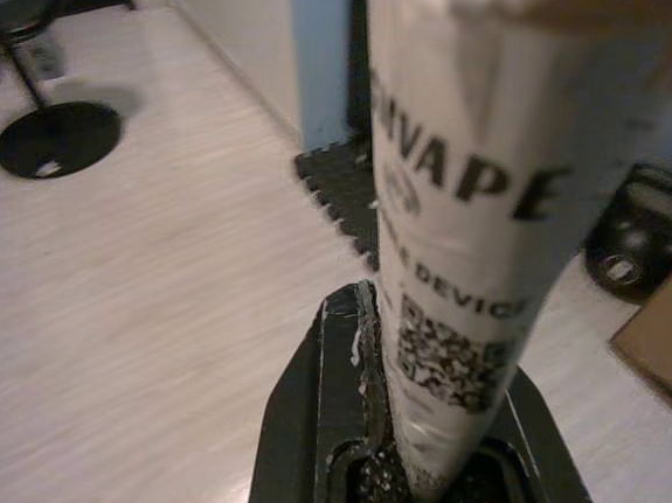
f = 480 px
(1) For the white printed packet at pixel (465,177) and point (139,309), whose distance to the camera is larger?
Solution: point (139,309)
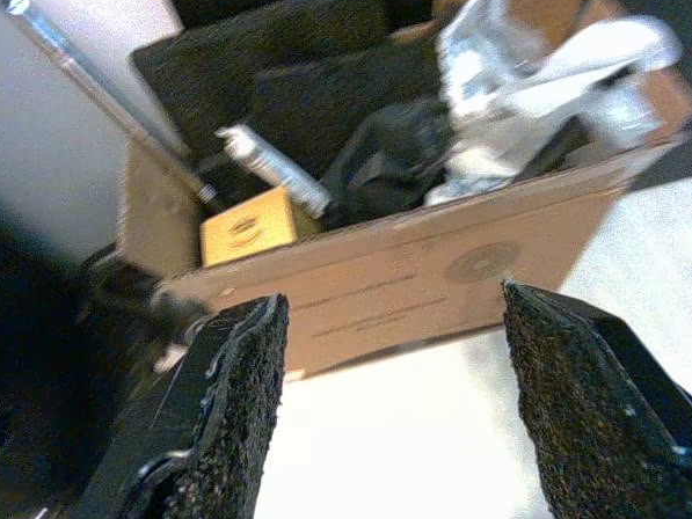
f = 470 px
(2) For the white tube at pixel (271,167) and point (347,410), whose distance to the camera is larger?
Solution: point (347,410)
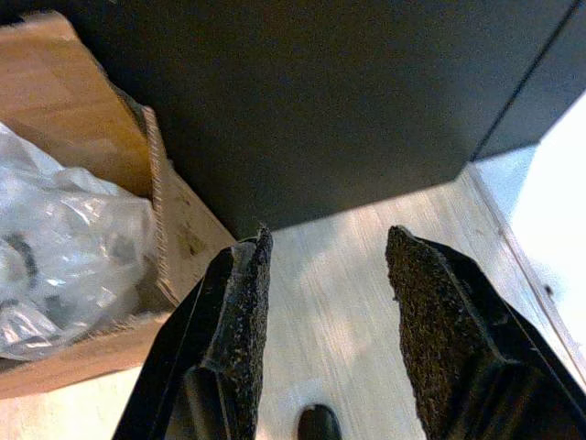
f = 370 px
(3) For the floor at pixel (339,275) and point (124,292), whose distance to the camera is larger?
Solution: floor at pixel (339,275)
